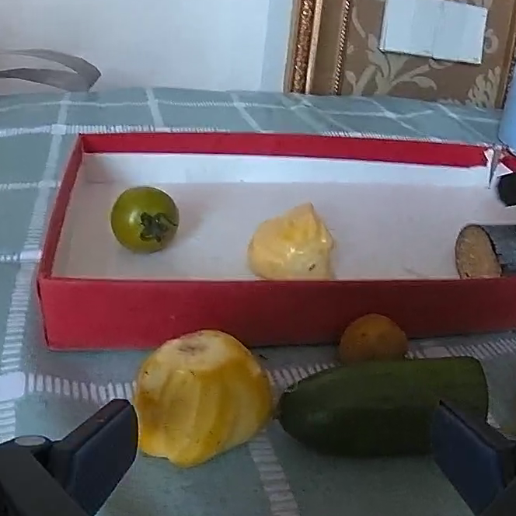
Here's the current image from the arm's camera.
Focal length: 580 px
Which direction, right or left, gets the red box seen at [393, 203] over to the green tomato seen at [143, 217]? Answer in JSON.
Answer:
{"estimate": "left"}
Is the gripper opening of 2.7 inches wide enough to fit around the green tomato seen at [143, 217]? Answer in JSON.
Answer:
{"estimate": true}
